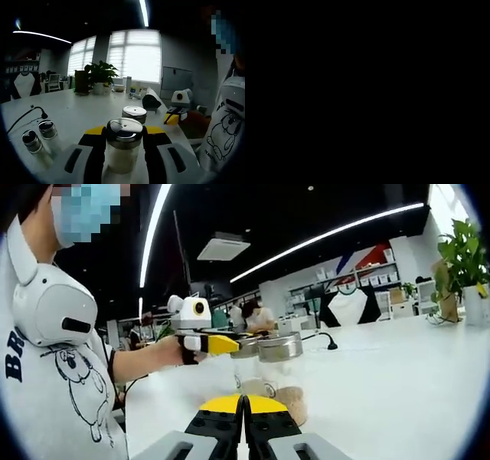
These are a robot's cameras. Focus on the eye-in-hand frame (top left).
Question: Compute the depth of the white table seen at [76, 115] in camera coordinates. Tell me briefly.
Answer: Depth: 1.1 ft.

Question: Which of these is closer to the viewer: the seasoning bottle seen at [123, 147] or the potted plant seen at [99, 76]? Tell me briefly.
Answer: The seasoning bottle, I think.

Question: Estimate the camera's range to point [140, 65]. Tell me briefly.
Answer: Roughly 7.6 ft from the viewpoint.

